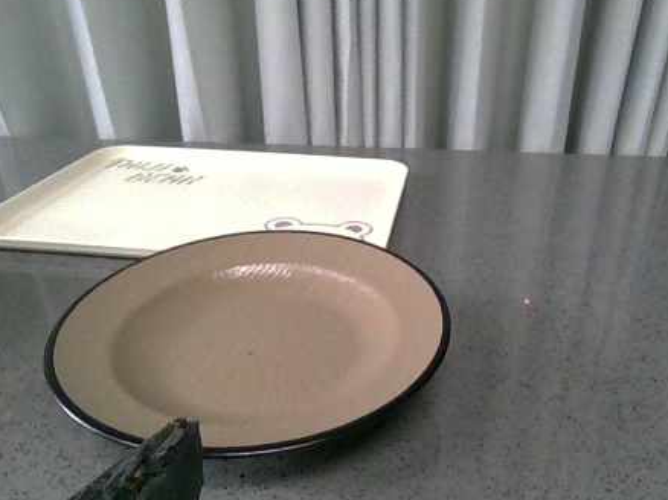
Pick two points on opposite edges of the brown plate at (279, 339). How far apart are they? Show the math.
Physical size ≈ 21.4 cm
Opposite edges: (46, 372), (447, 315)
Size in pixels = √((447 - 46)² + (372 - 315)²) = 405 px
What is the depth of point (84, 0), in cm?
70.6
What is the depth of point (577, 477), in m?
0.312
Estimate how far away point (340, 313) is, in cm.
40.2
